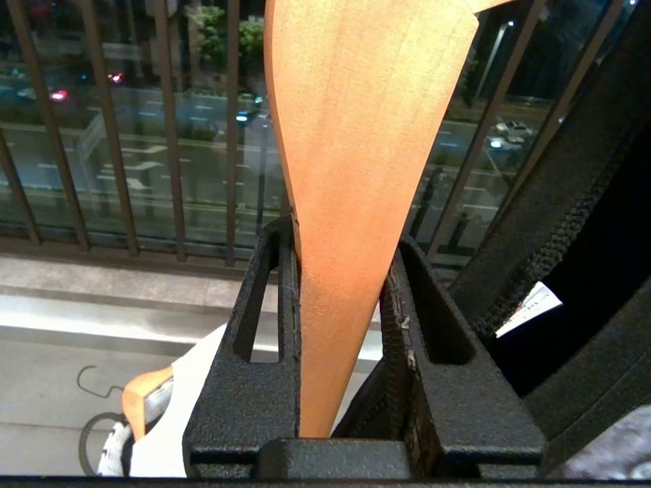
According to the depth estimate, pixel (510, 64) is 80 centimetres from the camera.
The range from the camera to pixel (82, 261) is 110 centimetres.
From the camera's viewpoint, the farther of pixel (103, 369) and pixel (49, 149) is pixel (103, 369).
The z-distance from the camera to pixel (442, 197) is 102 centimetres.
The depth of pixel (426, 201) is 103 centimetres.
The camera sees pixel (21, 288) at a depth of 104 centimetres.
